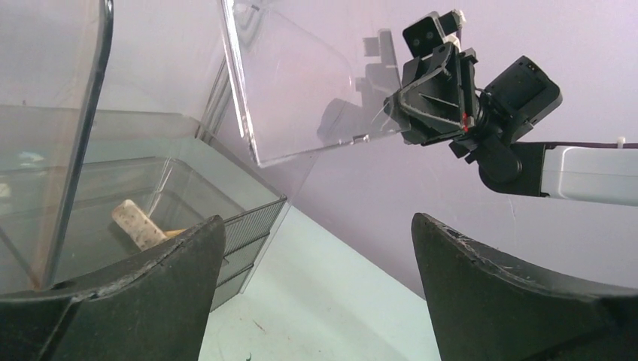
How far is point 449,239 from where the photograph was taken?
0.351 ft

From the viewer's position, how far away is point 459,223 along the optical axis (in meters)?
0.647

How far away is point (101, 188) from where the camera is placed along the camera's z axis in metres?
0.352

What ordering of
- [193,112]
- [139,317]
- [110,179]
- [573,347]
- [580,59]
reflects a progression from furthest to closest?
[193,112] > [580,59] > [110,179] > [139,317] > [573,347]

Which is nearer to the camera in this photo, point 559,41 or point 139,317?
point 139,317

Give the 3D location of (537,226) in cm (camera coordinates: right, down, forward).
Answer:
(40.5, 8.4, 59.8)

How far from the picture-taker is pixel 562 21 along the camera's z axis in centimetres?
53.1

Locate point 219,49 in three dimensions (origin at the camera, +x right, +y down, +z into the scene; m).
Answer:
(-0.222, -0.290, 0.703)

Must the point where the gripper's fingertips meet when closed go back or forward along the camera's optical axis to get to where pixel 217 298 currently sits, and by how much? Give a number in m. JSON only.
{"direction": "forward", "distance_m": 0.219}

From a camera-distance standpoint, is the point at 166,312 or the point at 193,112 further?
the point at 193,112

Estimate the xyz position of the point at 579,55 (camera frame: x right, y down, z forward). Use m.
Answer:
(0.428, -0.209, 0.529)

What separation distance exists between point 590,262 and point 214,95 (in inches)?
33.12

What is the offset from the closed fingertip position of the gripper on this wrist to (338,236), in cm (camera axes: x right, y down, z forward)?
(4.3, 10.8, 59.1)

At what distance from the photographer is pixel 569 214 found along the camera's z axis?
57.6cm

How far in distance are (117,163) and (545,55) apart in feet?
2.194

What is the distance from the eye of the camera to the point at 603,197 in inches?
12.48

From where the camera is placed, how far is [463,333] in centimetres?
9.5

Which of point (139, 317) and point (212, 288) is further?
point (212, 288)

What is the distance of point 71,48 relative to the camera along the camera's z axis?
18.18 inches

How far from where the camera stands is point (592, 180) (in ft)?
1.048

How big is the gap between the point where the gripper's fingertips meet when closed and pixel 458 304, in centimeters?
7.0

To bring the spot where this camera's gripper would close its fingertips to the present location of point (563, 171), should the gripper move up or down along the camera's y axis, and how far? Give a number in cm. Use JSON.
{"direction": "up", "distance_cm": 2.9}

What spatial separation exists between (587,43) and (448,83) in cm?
38.3

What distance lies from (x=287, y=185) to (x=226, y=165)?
37.8cm

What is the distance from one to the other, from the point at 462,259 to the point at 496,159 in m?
0.315

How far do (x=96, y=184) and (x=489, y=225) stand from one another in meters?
0.642

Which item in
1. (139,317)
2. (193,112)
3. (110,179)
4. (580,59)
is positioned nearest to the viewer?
(139,317)
